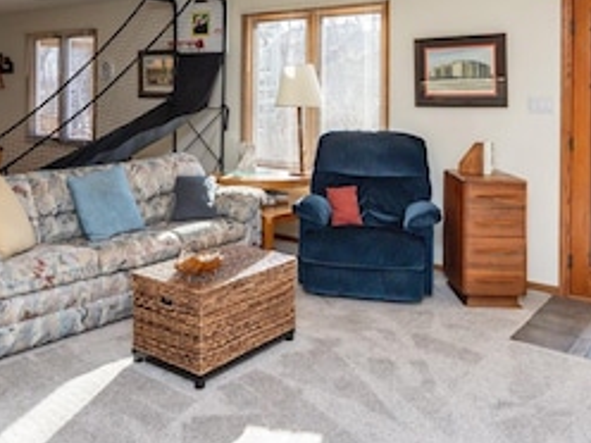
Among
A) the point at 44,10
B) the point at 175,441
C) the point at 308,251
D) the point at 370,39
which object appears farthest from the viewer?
the point at 44,10

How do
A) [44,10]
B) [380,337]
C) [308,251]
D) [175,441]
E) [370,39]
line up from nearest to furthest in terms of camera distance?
[175,441]
[380,337]
[308,251]
[370,39]
[44,10]

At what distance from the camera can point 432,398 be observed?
3067 mm

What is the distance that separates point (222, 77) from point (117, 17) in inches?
73.9

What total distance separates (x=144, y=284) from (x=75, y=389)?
0.55m

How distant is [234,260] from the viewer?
3.55 metres

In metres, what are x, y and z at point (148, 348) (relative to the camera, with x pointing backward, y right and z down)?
(-3.27, -0.72, 0.60)

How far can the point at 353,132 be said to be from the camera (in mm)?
5090

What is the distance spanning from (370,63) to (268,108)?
1140mm

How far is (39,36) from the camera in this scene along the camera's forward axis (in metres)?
8.20

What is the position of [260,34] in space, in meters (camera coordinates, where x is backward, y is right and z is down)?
(-6.11, -0.34, -1.80)

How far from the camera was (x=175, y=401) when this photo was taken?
2954 millimetres

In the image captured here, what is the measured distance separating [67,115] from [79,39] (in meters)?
1.00

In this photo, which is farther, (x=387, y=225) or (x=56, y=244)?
(x=387, y=225)

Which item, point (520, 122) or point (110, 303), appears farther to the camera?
point (520, 122)

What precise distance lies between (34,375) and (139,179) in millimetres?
1734

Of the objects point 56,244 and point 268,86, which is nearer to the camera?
point 56,244

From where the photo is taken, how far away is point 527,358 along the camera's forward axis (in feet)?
11.8

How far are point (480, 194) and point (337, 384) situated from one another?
1786 mm

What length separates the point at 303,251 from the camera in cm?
448

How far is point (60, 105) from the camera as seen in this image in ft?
26.9

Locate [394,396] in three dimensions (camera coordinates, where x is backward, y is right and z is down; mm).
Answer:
(-3075, 427, 753)

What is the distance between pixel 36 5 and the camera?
25.5 feet
